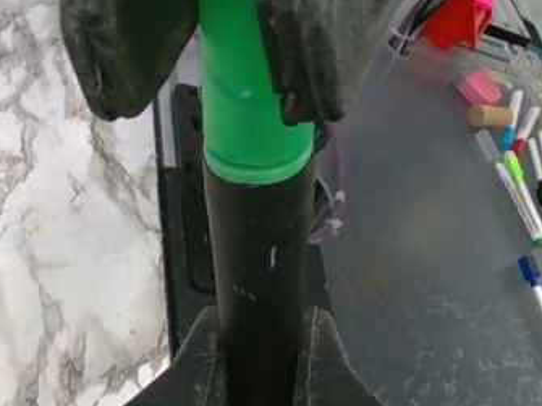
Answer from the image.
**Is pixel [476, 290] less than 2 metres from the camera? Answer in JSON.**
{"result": true}

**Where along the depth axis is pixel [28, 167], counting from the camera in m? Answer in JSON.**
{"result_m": 0.494}

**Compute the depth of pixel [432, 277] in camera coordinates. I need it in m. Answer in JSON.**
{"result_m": 0.612}

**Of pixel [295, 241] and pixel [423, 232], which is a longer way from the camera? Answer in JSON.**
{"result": "pixel [423, 232]"}

